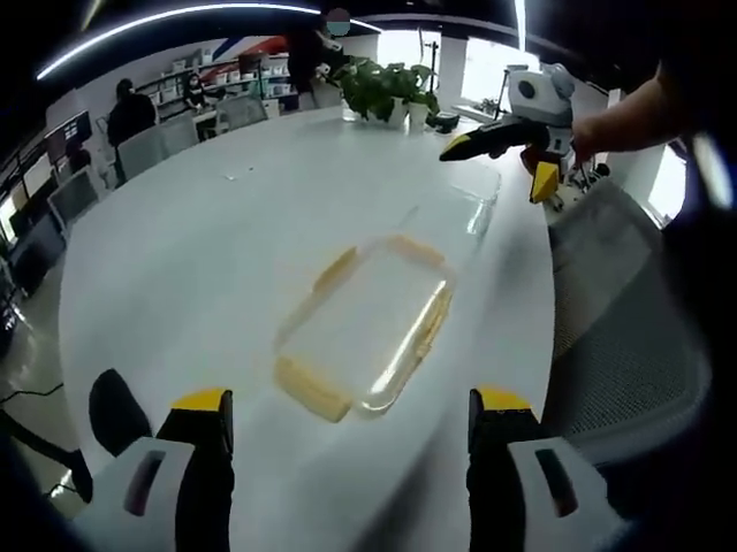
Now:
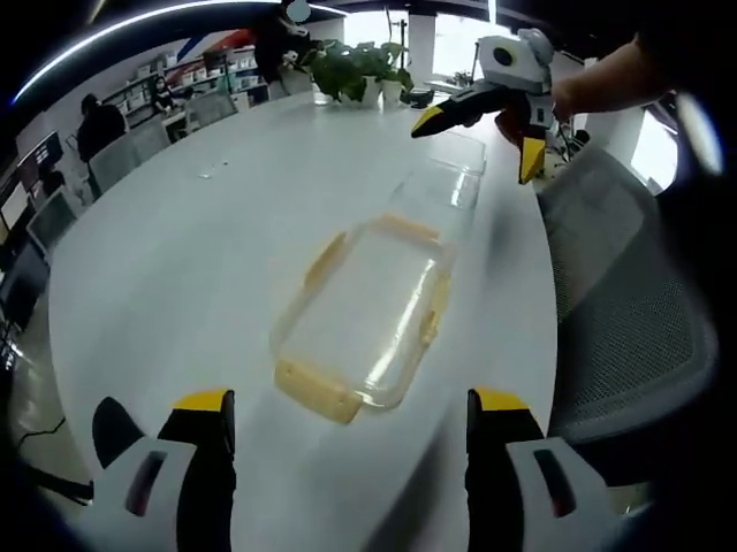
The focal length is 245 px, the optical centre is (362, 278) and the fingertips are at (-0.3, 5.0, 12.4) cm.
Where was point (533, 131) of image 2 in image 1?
[548, 157]
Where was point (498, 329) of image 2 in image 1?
[492, 352]
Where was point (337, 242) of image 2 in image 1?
[348, 255]
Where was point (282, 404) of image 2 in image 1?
[281, 400]
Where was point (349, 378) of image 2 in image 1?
[346, 383]
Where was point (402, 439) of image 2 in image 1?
[393, 445]
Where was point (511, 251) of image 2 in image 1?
[517, 281]
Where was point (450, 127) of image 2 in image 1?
[476, 155]
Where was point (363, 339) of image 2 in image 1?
[366, 347]
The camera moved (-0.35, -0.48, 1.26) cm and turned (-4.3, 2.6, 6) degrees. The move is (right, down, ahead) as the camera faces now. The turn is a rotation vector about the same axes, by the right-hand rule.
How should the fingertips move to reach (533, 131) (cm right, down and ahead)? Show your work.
Match in image 1: (548, 157)
Lens distortion: too large to triangulate
Estimated depth ≈ 15.4 cm
Right of the camera ≈ 16.0 cm
Down from the camera ≈ -13.7 cm
From the fingertips = (right, down, depth) - fingertips = (16.0, -13.7, 15.4) - (-0.3, 5.0, 12.4) = (16.3, -18.7, 3.0) cm
Between the fingers? no
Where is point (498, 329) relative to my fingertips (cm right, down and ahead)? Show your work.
Match in image 1: (492, 352)
Lens distortion: too large to triangulate
Estimated depth ≈ 18.7 cm
Right of the camera ≈ 11.9 cm
Down from the camera ≈ 4.4 cm
From the fingertips = (right, down, depth) - fingertips = (11.9, 4.4, 18.7) - (-0.3, 5.0, 12.4) = (12.2, -0.6, 6.3) cm
Between the fingers? no
